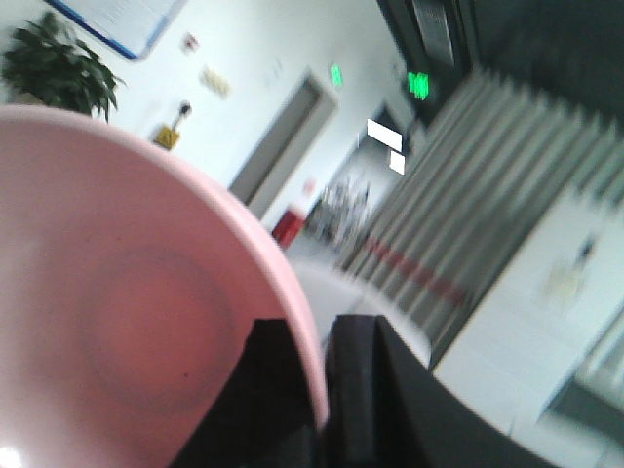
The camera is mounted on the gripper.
### I want to know how far the surface at column 75, row 449 is from the camera. In meters, please. Answer in a sentence.
The depth of the surface at column 75, row 449 is 0.144 m.

### In terms of distance to the camera, which is greater: the surface at column 494, row 310 or the surface at column 165, row 261? Answer in a sentence.
For the surface at column 494, row 310 versus the surface at column 165, row 261, the deeper object is the surface at column 494, row 310.

### Determine whether the surface at column 250, row 392 or the surface at column 172, row 388 is closer to the camera. Answer in a sentence.
The nearer to the camera, of the surface at column 250, row 392 and the surface at column 172, row 388, is the surface at column 250, row 392.

### Work out how far the surface at column 412, row 451 is from the camera's viewpoint. In meters, please. Answer in a sentence.
The z-distance from the camera to the surface at column 412, row 451 is 0.070 m.

